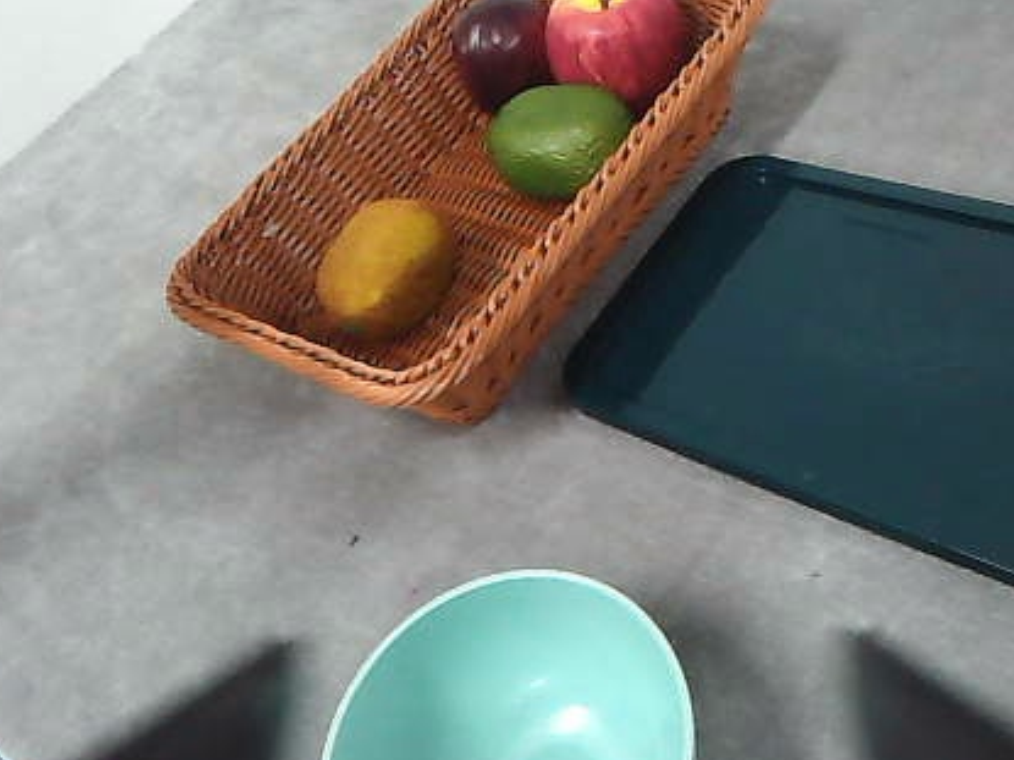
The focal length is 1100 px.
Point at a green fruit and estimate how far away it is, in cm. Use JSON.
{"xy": [555, 135], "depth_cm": 51.0}
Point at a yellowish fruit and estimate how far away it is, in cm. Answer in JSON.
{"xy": [384, 265], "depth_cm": 49.6}
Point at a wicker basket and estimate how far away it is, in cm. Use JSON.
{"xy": [294, 299], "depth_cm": 56.8}
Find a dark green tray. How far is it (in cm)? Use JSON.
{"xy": [966, 384], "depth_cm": 42.3}
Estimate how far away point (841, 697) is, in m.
0.369
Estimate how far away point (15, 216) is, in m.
0.738
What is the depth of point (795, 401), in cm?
44.3
